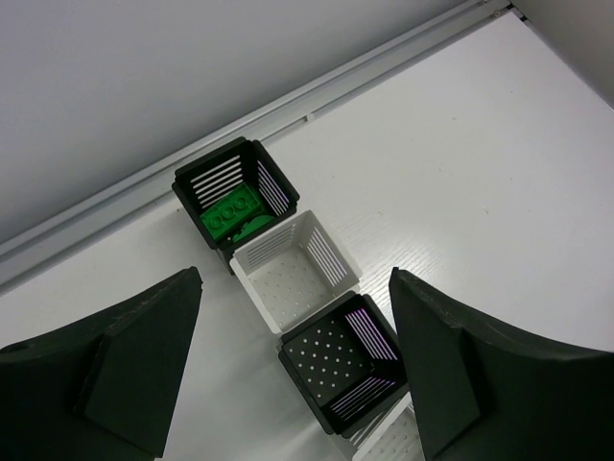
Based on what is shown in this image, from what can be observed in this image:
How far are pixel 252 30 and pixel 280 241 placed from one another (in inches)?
8.50

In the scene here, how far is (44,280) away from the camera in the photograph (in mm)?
376

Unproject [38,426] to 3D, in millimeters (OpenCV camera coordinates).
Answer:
(-46, 33, 63)

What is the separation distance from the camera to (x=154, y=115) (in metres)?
0.395

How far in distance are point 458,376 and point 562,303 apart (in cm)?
43.6

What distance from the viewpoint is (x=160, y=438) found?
0.111 metres

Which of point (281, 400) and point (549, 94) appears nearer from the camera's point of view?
point (281, 400)

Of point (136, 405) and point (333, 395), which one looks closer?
point (136, 405)

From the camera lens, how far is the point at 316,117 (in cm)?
48.5

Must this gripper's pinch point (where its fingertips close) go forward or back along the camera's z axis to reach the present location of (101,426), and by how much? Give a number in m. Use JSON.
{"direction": "back", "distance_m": 0.069}

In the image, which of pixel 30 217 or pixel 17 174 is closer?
pixel 17 174

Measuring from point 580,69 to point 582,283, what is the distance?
0.361 meters

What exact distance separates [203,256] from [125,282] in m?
0.083

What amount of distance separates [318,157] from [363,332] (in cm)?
21.4

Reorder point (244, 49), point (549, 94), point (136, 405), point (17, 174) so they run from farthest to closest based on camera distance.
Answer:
point (549, 94) → point (244, 49) → point (17, 174) → point (136, 405)

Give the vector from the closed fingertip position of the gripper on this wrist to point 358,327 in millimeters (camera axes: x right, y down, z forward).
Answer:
(52, 73, 208)

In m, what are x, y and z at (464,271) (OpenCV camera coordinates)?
(0.177, 0.046, 0.430)

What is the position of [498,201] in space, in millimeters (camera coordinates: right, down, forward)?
(233, -37, 465)

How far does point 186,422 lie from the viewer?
35.2cm

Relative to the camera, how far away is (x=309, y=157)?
0.454 metres

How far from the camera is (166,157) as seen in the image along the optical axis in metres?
0.447

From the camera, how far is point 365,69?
1.710 feet

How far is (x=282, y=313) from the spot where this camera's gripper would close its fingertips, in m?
0.252

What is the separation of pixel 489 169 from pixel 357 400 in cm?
33.2

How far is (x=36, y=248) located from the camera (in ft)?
1.300

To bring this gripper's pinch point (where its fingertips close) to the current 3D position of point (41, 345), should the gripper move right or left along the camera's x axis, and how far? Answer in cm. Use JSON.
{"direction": "left", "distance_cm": 4.8}

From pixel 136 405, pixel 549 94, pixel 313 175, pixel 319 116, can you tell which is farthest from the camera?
pixel 549 94
